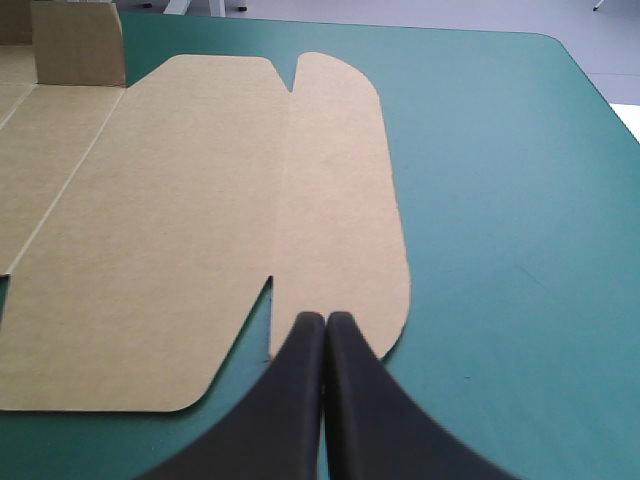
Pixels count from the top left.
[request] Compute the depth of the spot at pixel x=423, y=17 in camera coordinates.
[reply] 233 cm, roughly.
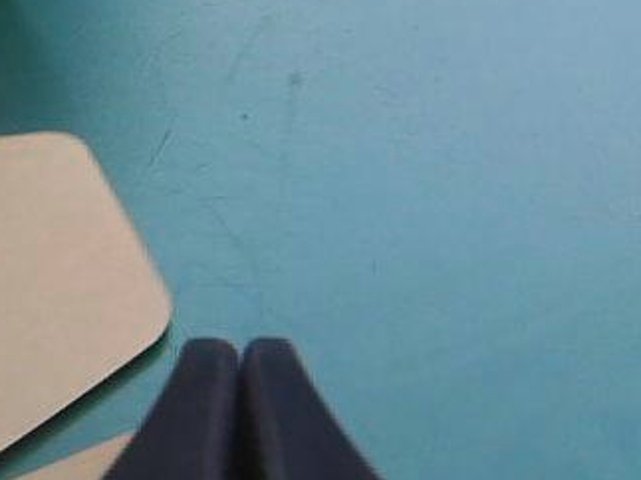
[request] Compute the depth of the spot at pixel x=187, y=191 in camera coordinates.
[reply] 40 cm, roughly.
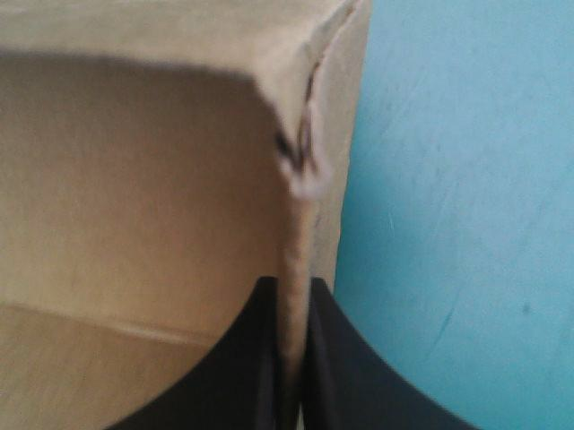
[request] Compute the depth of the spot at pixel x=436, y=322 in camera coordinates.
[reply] 22 cm, roughly.
